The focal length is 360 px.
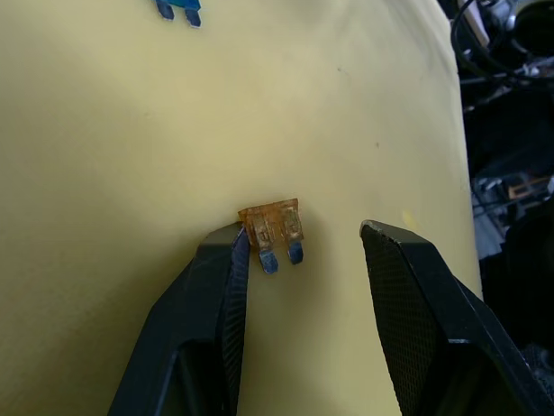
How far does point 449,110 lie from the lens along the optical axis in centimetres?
31.5

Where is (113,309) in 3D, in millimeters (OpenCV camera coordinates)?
(-33, 20, 71)

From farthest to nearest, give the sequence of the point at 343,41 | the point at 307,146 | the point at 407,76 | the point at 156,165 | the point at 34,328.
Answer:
the point at 407,76
the point at 343,41
the point at 307,146
the point at 156,165
the point at 34,328

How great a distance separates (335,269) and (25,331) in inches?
3.34

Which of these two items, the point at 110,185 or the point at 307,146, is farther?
the point at 307,146

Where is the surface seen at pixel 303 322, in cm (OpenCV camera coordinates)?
(0.7, 3.2, 10.1)

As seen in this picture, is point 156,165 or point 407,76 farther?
point 407,76

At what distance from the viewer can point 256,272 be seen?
0.098 metres

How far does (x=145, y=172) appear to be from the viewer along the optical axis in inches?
3.42

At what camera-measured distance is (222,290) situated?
6.5 cm

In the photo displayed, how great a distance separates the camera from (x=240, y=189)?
105 mm

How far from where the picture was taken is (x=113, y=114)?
87 mm

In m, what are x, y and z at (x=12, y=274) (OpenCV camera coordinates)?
(-0.047, 0.012, 0.063)

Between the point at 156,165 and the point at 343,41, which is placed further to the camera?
the point at 343,41

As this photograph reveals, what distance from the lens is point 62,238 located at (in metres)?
0.070

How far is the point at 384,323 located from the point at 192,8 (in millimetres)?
107

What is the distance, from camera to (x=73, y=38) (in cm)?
8.6

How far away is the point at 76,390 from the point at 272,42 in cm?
13.6

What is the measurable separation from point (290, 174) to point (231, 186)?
1.03 inches

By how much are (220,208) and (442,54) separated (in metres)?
0.351

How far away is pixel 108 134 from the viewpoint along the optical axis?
84 millimetres

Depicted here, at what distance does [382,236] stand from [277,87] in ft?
0.265

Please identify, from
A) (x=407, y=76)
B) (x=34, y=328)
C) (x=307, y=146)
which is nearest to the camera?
(x=34, y=328)
